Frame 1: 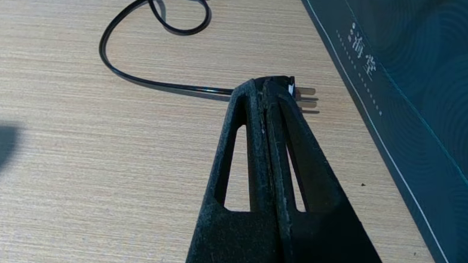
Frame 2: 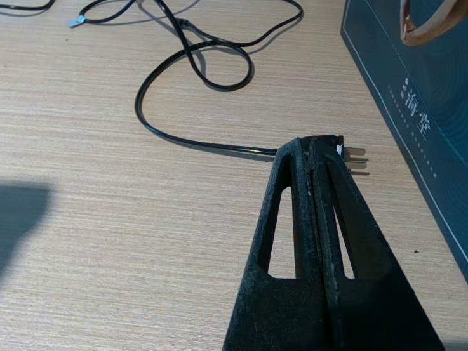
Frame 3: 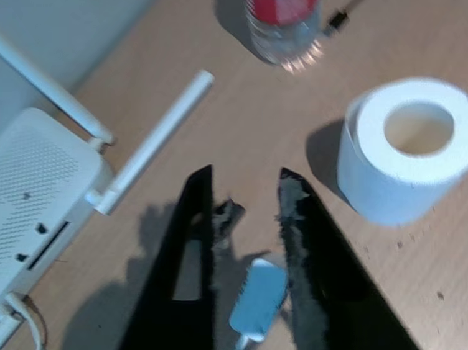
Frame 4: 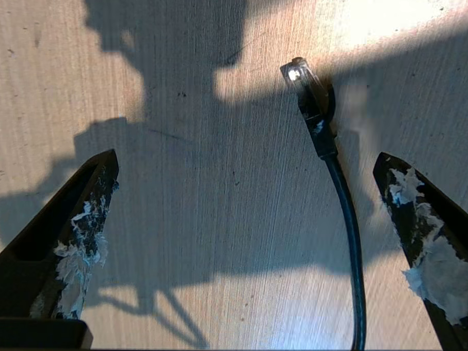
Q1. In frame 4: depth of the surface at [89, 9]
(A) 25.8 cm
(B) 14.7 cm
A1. (B) 14.7 cm

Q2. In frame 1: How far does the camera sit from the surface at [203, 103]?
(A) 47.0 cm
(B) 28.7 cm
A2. (B) 28.7 cm

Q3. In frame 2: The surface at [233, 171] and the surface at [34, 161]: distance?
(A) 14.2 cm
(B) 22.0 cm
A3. (A) 14.2 cm

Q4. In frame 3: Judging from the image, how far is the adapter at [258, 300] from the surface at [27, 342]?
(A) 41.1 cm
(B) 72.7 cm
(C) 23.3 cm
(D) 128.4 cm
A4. (C) 23.3 cm

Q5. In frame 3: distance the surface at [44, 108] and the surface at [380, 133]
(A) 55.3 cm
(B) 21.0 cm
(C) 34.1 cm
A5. (C) 34.1 cm

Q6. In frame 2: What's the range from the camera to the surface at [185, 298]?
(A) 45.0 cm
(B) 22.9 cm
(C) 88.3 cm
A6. (B) 22.9 cm

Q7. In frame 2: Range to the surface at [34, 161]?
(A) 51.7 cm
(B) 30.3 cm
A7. (B) 30.3 cm

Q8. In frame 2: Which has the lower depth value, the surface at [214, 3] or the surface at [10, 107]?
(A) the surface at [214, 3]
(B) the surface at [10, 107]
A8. (B) the surface at [10, 107]

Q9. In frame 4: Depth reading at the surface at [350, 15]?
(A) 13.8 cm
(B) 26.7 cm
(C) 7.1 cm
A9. (A) 13.8 cm

